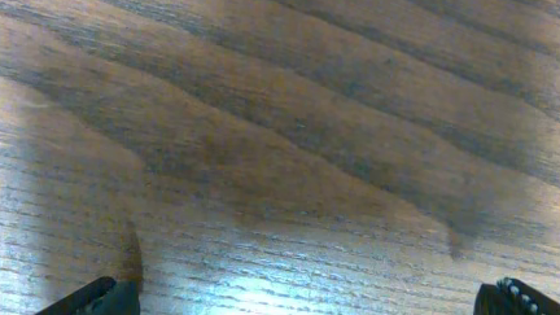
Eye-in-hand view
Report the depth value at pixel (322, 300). ~10.7 centimeters
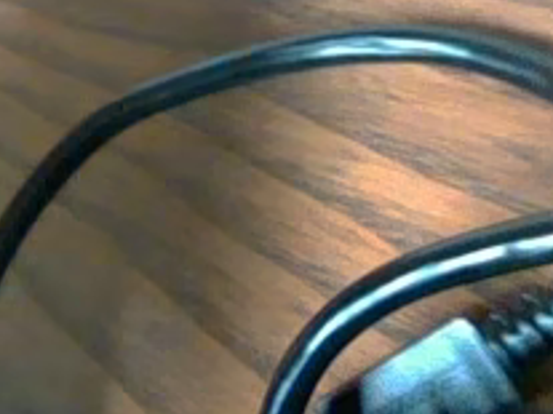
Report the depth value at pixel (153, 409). ~12.3 centimeters
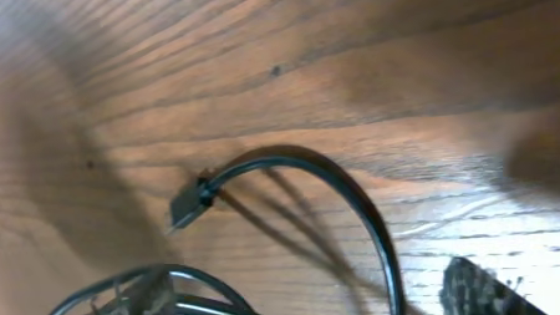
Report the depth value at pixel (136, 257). ~24.5 centimeters
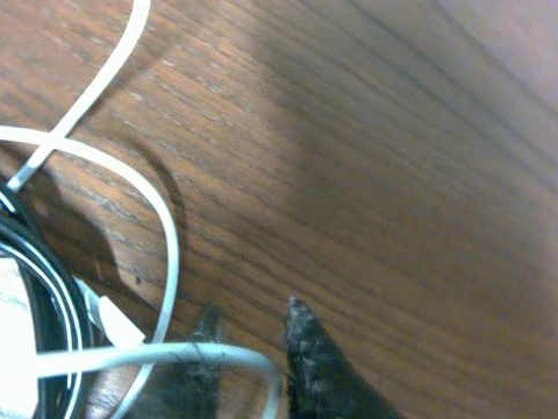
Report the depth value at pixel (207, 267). ~11.8 centimeters
